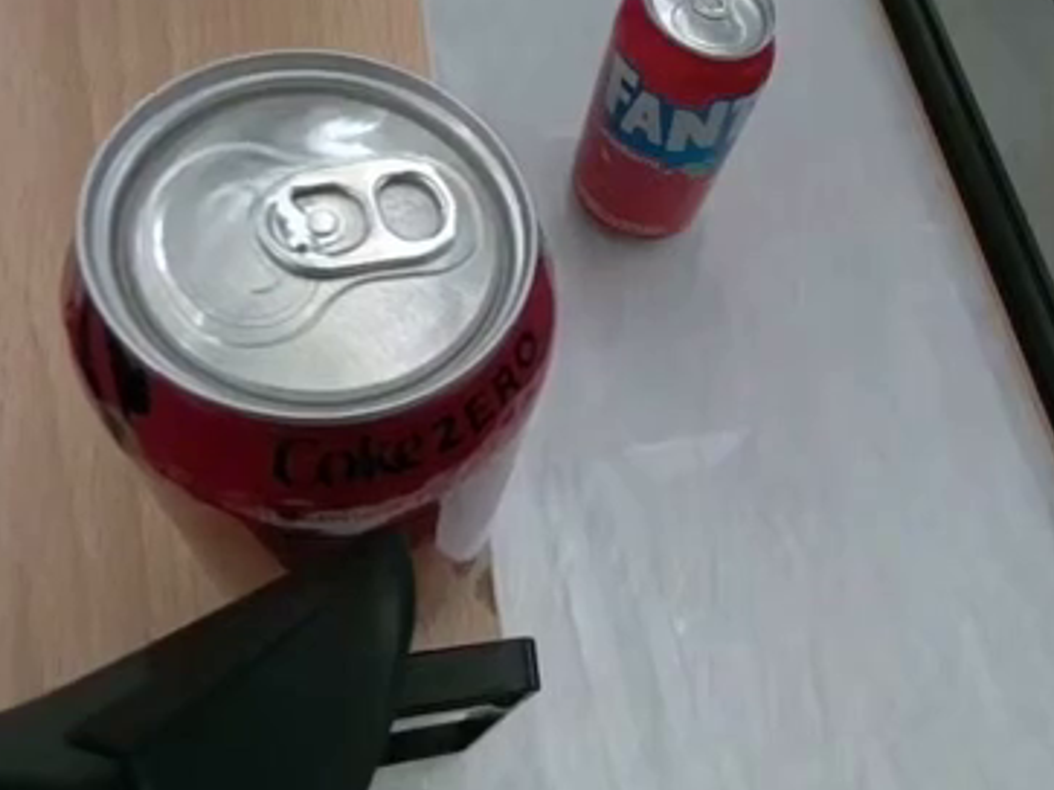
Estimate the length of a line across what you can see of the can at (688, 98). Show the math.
True size: about 6.2 cm
Edges: (602, 73), (746, 116)
Size in pixels = sqrt((746 - 602)^2 + (116 - 73)^2) = 150 px
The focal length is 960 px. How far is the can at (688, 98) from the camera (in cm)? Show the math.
Depth = focal length * true size / size in pixels = 960 * 6.2 / 150 = 39.7 cm
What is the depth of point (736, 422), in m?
0.438
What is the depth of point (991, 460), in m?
0.468
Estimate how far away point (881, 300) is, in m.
0.490
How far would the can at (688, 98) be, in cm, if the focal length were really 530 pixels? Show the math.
Depth = focal length * true size / size in pixels = 530 * 6.2 / 150 = 21.9 cm
